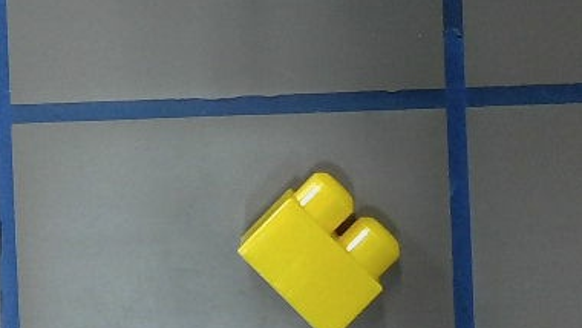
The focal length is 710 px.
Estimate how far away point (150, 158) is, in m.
0.38
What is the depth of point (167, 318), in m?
0.38
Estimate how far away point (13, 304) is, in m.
0.38
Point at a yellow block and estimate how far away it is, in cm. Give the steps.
Location: (323, 272)
Edge pixels: (275, 204), (372, 301)
Span in the image = √((372 - 275)² + (301 - 204)²) = 137 px
Actual span ≈ 6.5 cm
Depth = focal length · actual span / span in the image = 710 · 6.5 / 137 = 33.7 cm
